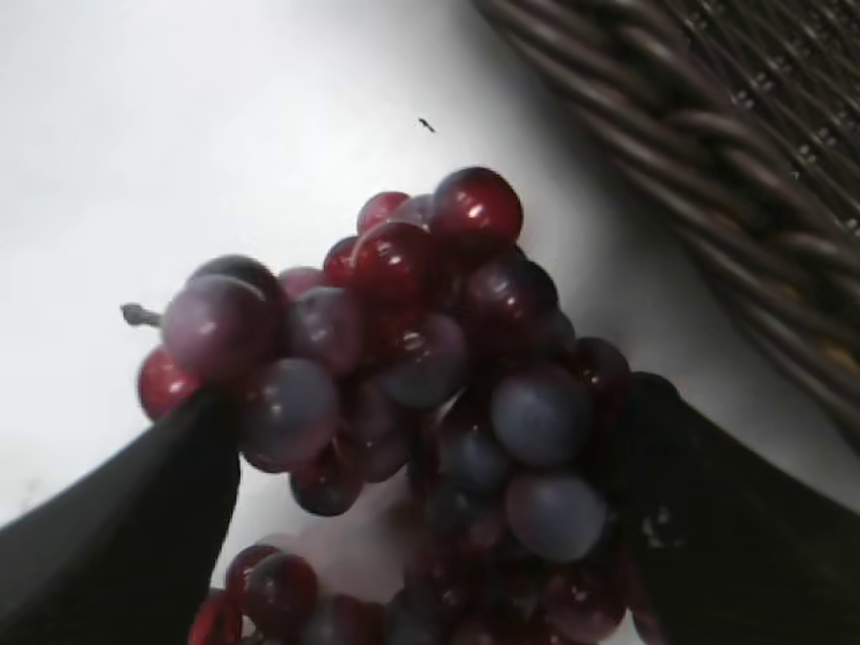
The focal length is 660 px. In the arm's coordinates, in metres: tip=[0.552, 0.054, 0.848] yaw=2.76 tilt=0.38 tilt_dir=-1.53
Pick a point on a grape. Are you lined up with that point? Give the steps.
Grape: pixel (432, 311)
Where the gripper would land: (433, 421)
Error right in the image ≈ 0.000 m
Error up in the image ≈ 0.022 m
Image right, in the arm's axes = (cos(yaw), sin(yaw)) = (cos(2.76), sin(2.76)) = (-0.928, 0.372)
Image up, in the arm's axes = (-sin(yaw), cos(yaw)) = (-0.372, -0.928)
Move = error right · image right + error up · image up = 0.000 · (-0.928, 0.372) + 0.022 · (-0.372, -0.928) = (-0.008, -0.020) m
Target = tip + move = (0.552, 0.054) + (-0.008, -0.020) = (0.544, 0.034) m
Length of the move = √((-0.008)² + (-0.020)²) = 0.022 m
Lined up (within 0.02 m)? 0.022 ≥ 0.02, so no
